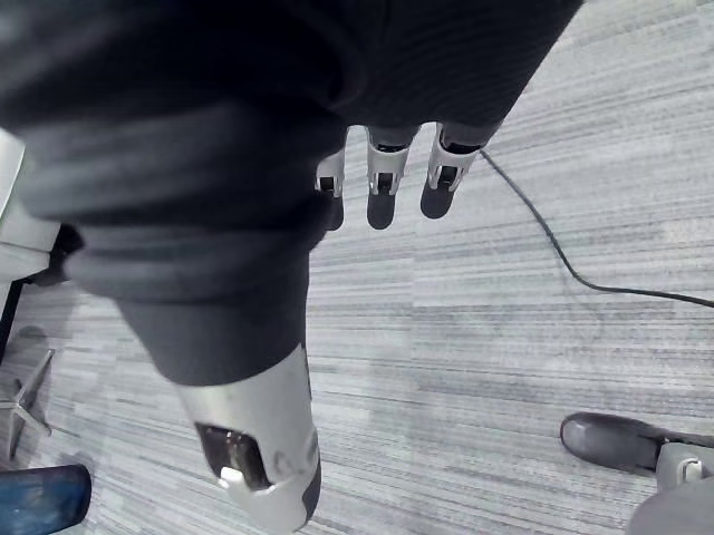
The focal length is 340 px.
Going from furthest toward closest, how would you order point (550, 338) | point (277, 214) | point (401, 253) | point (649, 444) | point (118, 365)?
1. point (118, 365)
2. point (401, 253)
3. point (550, 338)
4. point (649, 444)
5. point (277, 214)

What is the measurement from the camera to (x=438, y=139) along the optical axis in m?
0.128

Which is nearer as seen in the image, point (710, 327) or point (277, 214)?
point (277, 214)

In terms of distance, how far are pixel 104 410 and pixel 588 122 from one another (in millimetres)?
1498

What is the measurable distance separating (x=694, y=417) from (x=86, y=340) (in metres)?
1.695

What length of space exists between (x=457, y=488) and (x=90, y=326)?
1.411m

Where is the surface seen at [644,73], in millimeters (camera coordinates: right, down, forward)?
(494, -345, 550)

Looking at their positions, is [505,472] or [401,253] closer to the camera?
[505,472]

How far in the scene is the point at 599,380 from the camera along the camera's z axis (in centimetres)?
49.4

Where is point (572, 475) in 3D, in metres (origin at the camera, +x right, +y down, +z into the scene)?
(0.323, 0.281, 0.480)

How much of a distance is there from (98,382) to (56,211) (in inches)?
56.93

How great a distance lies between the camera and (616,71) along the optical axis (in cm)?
57.1

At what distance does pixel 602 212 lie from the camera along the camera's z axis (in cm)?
53.5

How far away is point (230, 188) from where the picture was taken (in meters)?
0.040

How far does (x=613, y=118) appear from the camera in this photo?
55.8 centimetres

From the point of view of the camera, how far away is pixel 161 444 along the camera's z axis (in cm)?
91.5

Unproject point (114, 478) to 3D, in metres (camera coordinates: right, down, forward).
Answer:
(-0.685, 0.584, 0.980)

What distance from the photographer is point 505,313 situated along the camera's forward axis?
0.574 m

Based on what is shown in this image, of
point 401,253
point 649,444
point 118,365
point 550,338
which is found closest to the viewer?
point 649,444

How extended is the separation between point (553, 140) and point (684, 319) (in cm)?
34.5

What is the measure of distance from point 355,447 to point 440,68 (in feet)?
2.254

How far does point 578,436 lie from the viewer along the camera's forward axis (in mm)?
477

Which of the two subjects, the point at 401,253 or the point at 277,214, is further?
the point at 401,253
